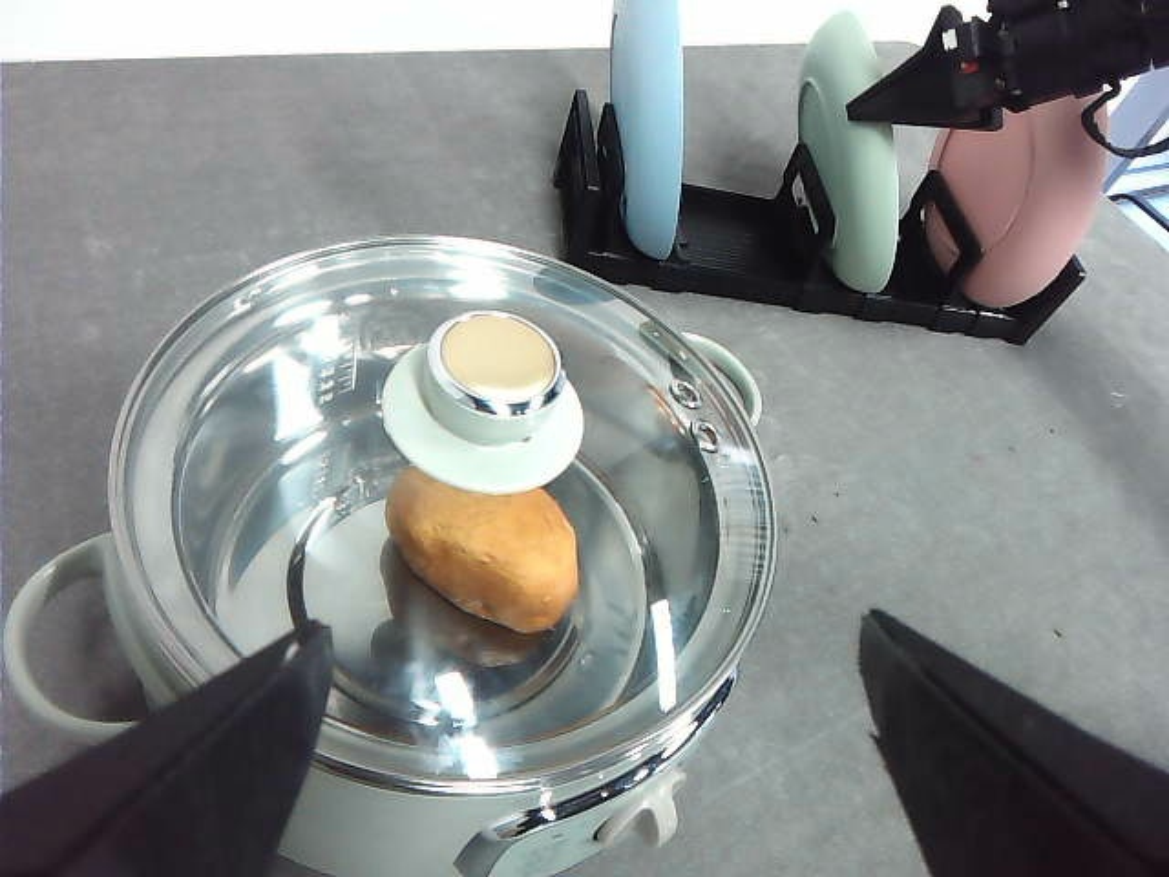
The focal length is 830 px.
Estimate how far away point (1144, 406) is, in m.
0.71
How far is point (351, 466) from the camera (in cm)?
40.1
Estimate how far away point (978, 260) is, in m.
0.65
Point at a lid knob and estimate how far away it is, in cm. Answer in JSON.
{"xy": [481, 406], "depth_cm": 26.5}
